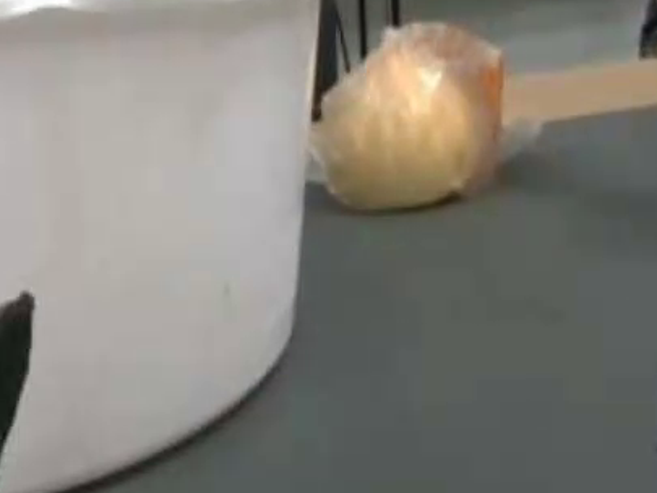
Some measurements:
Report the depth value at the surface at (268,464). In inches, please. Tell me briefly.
In this image, the depth of the surface at (268,464) is roughly 8.1 inches.
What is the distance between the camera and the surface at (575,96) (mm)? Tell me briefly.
In this image, the depth of the surface at (575,96) is roughly 678 millimeters.
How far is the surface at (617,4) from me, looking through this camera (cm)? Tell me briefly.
From where the picture was taken, the surface at (617,4) is about 337.1 centimeters away.
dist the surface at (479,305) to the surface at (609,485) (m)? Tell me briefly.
The distance from the surface at (479,305) to the surface at (609,485) is 0.106 meters.
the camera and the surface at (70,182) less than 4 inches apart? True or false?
false
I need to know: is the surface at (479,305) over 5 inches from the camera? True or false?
true
